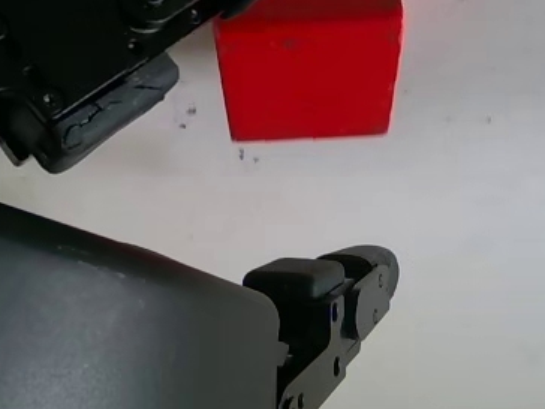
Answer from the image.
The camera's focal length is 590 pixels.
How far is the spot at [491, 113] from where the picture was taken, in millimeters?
245 mm.
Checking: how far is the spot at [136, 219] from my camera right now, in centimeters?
Maybe 30.7 cm.
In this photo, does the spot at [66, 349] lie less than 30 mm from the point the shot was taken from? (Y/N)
N
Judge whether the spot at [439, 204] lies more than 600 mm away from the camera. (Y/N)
N
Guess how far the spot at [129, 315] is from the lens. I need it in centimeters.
Depth: 7.0 cm.
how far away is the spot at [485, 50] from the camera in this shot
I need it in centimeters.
Somewhere near 21.9 cm.
